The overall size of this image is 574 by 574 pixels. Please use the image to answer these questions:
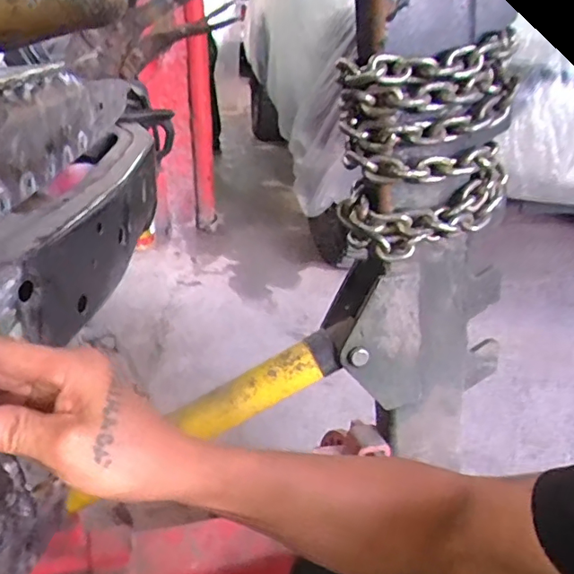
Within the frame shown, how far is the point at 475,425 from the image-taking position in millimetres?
1380

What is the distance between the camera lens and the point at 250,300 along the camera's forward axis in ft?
6.335

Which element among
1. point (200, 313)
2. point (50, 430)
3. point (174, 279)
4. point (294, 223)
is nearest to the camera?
point (50, 430)

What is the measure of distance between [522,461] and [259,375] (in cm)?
88.7

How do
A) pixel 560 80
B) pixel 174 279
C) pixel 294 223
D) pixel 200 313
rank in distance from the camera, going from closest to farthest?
1. pixel 560 80
2. pixel 200 313
3. pixel 174 279
4. pixel 294 223

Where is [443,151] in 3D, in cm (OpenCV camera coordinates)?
(18.3, -15.9, 63.6)

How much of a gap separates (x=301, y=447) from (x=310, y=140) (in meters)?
1.589

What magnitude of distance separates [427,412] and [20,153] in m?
0.596

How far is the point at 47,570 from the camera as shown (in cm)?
68.4

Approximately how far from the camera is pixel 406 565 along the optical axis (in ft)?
1.290

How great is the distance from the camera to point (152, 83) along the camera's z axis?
209.3cm

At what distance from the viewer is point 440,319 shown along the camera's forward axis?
741 millimetres

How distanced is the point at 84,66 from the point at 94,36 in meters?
0.035

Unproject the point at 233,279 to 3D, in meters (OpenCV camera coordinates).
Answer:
(-0.205, -0.029, 2.090)

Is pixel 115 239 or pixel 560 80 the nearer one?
pixel 115 239

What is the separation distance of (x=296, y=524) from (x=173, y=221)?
6.979ft

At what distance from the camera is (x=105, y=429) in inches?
11.73

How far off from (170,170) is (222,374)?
3.760ft

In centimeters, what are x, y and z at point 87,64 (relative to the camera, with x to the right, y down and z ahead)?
(-21.7, -24.3, 59.2)

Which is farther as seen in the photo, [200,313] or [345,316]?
[200,313]

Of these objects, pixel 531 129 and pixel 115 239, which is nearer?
pixel 115 239

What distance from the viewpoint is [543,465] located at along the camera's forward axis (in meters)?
1.297

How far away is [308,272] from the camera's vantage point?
2179 mm
